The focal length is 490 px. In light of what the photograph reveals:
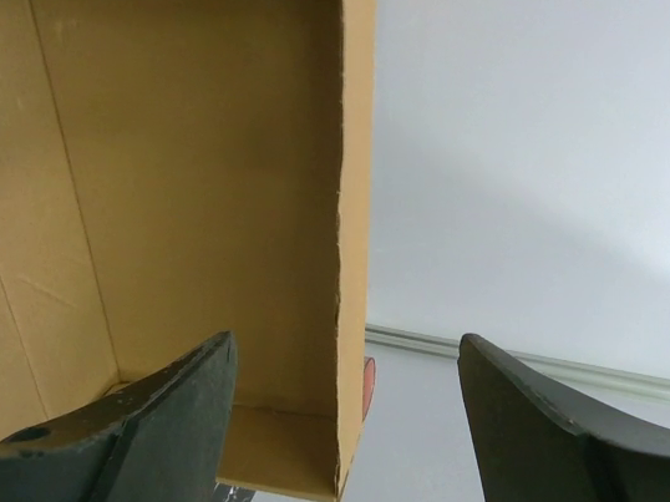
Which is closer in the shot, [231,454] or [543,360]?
[231,454]

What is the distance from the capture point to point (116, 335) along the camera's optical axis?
339 mm

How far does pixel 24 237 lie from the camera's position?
0.888 ft

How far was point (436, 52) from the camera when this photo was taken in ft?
1.980

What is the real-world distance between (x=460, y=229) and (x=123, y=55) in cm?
57.5

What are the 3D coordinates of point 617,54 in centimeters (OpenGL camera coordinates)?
(31.4, 21.9, -53.9)

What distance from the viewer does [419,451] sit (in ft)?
2.323

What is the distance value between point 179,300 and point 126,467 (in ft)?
0.808

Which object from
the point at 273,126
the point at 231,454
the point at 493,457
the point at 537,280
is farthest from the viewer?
the point at 537,280

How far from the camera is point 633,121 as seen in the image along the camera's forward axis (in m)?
0.572

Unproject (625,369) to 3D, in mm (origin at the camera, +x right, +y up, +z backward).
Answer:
(493, -200, -798)

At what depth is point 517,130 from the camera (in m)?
0.625

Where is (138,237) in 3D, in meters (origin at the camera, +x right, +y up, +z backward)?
(-0.120, 0.008, -0.301)

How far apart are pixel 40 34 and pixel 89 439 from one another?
27.3 centimetres

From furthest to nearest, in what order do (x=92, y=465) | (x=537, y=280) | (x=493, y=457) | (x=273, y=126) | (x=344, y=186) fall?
(x=537, y=280), (x=273, y=126), (x=344, y=186), (x=493, y=457), (x=92, y=465)

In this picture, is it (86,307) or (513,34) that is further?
(513,34)

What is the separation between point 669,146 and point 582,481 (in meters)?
0.647

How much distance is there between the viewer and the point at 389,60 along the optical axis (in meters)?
0.627

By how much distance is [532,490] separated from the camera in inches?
3.27

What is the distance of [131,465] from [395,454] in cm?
69.5

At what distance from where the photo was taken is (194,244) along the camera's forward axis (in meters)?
0.292

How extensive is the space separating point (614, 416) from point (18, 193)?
290 mm
